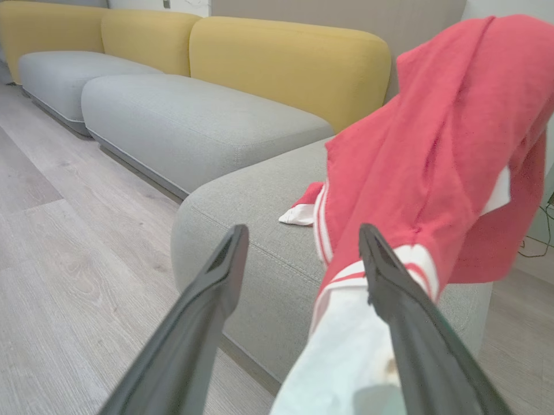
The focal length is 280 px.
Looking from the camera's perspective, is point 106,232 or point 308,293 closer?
point 308,293

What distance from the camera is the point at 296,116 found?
1.106 meters

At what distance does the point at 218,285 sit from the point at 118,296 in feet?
2.663

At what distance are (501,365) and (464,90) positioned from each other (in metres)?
0.788

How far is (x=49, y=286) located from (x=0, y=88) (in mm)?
2742

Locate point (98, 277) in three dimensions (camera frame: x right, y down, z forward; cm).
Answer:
(-48.3, 19.0, 82.0)

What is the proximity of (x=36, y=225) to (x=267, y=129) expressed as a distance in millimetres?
823

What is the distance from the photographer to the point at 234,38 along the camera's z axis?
56.74 inches

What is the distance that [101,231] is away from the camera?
98.7 cm

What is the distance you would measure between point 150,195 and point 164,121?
330 millimetres

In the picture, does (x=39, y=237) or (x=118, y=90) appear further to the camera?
(x=118, y=90)

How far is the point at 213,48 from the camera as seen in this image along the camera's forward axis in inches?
61.66

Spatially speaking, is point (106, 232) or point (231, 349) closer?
point (231, 349)

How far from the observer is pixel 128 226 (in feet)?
3.345

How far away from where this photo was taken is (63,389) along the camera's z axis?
57.4cm

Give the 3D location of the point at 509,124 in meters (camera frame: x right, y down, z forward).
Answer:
(0.128, -0.046, 0.138)

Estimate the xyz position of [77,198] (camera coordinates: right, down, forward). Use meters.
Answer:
(-0.758, -0.035, 1.147)

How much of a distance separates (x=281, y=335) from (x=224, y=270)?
389 millimetres

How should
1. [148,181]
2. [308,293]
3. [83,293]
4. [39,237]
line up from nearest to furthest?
[308,293]
[83,293]
[39,237]
[148,181]

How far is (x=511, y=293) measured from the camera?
2.689 feet

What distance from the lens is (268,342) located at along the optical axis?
0.466 metres

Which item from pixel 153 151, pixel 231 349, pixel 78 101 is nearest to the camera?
pixel 231 349

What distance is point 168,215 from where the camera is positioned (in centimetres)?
108.2
